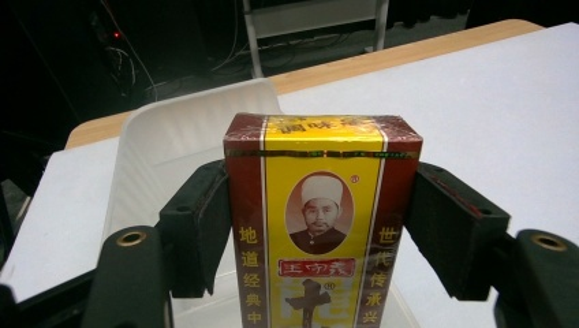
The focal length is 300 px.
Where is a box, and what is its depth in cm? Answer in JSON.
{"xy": [322, 168], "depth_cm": 8.6}
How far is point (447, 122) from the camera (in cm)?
33.4
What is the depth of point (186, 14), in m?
1.260
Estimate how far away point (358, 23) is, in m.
1.732
